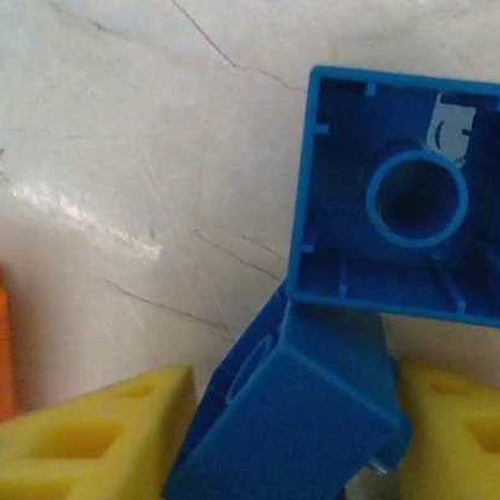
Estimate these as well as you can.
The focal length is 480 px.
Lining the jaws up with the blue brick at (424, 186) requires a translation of 20 mm to the right and 42 mm up.
